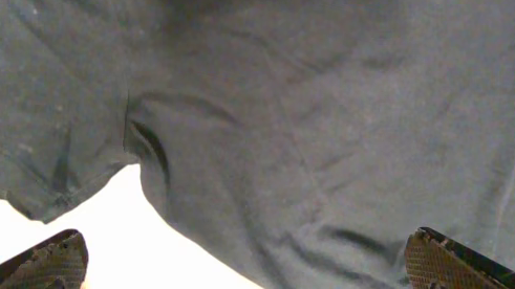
**Question:** Would the short sleeve @ column 18, row 94 sit on the left once the photo is rotated through 180 degrees?
**Answer:** no

**Question:** If air were blown at the short sleeve @ column 18, row 94 from the photo's middle outward, which way would the short sleeve @ column 18, row 94 be pushed, left or right?
**Answer:** left

